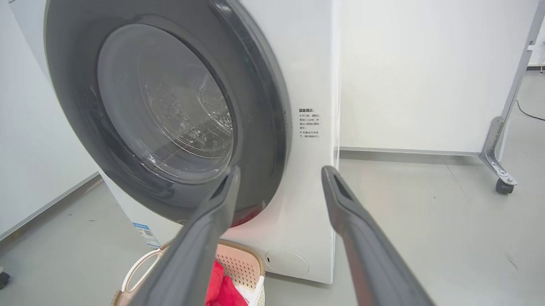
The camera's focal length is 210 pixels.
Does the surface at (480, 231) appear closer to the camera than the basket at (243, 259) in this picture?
no

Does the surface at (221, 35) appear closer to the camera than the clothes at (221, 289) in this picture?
yes

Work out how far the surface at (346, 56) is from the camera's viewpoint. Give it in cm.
74.7 centimeters

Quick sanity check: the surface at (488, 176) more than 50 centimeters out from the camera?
yes

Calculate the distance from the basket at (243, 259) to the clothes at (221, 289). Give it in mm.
74 millimeters

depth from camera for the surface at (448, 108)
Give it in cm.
73.1 centimeters

